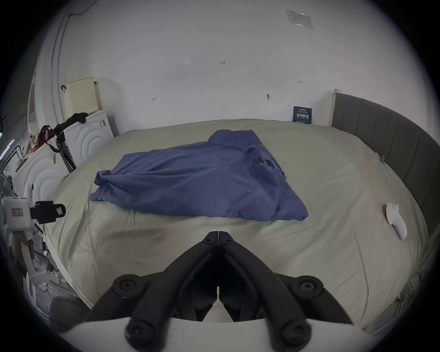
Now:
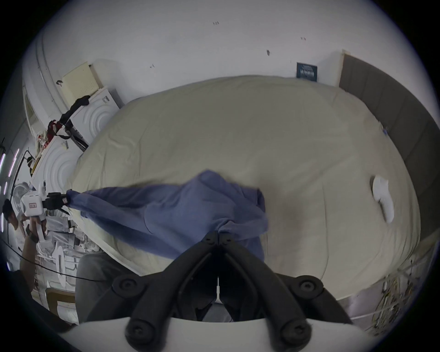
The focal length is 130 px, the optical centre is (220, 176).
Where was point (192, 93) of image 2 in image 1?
[194, 132]
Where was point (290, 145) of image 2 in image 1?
[313, 189]
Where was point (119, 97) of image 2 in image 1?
[116, 125]
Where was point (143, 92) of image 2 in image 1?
[140, 124]
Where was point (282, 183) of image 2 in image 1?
[317, 231]
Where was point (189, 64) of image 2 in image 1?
[191, 103]
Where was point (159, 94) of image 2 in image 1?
[158, 129]
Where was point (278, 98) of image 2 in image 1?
[286, 142]
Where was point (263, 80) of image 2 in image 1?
[265, 124]
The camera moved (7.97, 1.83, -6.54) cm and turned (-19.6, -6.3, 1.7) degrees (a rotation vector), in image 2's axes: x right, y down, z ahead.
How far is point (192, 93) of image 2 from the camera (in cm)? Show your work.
In image 1: (194, 132)
Lens distortion: too large to triangulate
Estimated depth ~ 66.4 cm
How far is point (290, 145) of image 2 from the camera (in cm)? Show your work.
In image 1: (313, 189)
Lens distortion: too large to triangulate
Estimated depth ~ 31.0 cm
